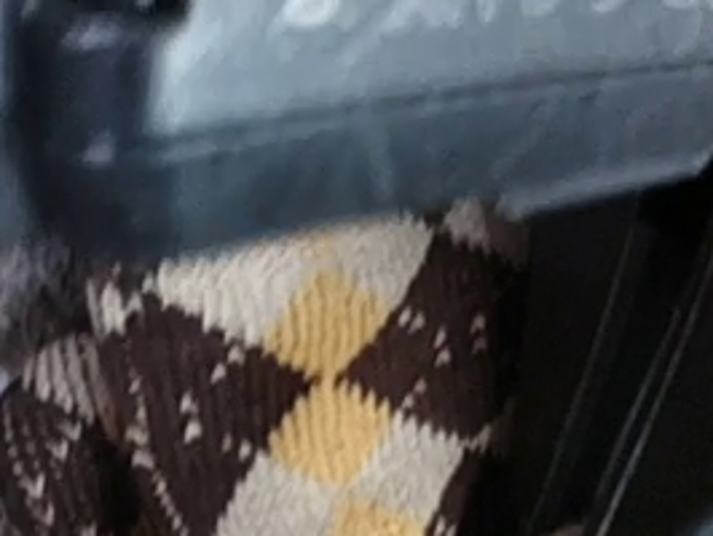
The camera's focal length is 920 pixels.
The distance from the camera to the point at column 467, row 322 is 111 millimetres.
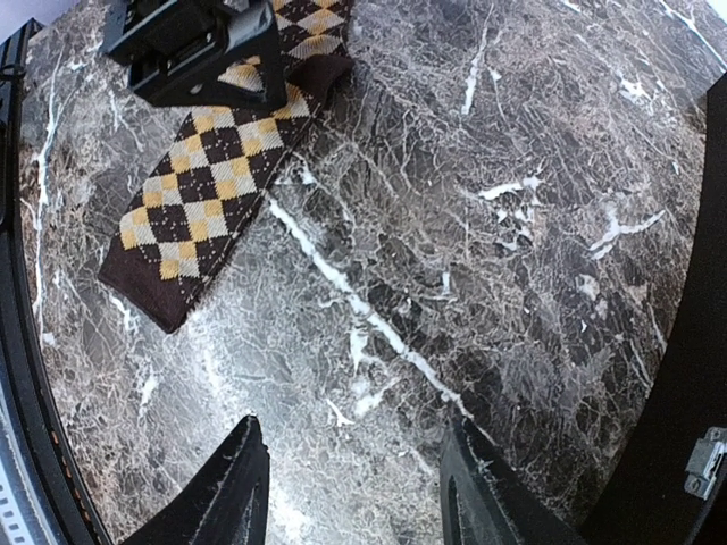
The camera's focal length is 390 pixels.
The distance from the camera to the point at column 284, row 466 is 182 millimetres.
